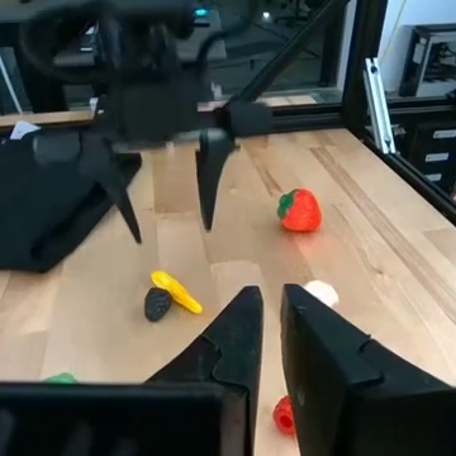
### To widen the gap between the strawberry at pixel [299, 209] and the dark berry by moving only the dark berry, should it be shoved right or left in the image?
A. right B. left
B. left

### After a left-right flip of the image, is the strawberry at pixel [299, 209] to the right or left of the dark berry?
A. right B. left
B. left

### Turn the image a quarter turn counterclockwise. Which of the strawberry at pixel [299, 209] or the dark berry would then be further left?
A. the strawberry B. the dark berry
A. the strawberry

### If the photo is cropped starting at the lower edge, would the dark berry be removed before the strawberry at pixel [299, 209]?
A. yes B. no
A. yes

